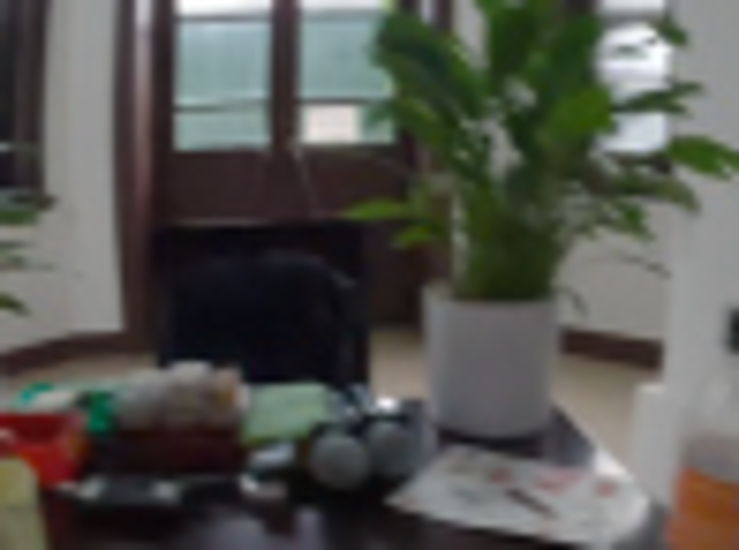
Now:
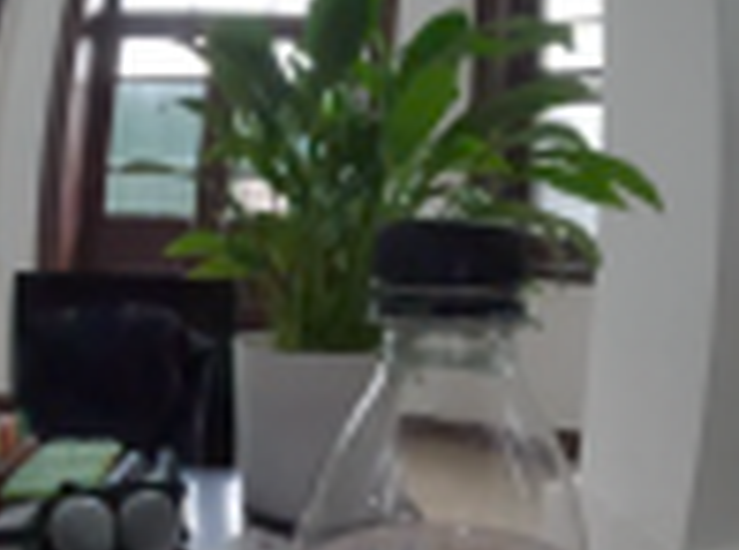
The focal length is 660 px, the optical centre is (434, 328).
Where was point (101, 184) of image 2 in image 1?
[170, 123]
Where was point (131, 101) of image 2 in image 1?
[194, 40]
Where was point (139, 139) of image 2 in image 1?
[205, 76]
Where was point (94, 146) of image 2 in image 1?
[161, 88]
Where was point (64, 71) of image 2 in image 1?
[126, 19]
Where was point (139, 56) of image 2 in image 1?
out of view
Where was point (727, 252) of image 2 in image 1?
out of view
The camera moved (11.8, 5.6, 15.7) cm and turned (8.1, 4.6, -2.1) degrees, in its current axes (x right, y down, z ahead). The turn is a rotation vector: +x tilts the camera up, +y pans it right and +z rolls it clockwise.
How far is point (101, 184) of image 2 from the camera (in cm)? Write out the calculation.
Same point in image 1: (170, 123)
Lens distortion: too large to triangulate
Estimated depth ≈ 338.4 cm
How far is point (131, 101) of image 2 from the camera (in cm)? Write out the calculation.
Same point in image 1: (194, 40)
Lens distortion: too large to triangulate
Estimated depth ≈ 336.8 cm
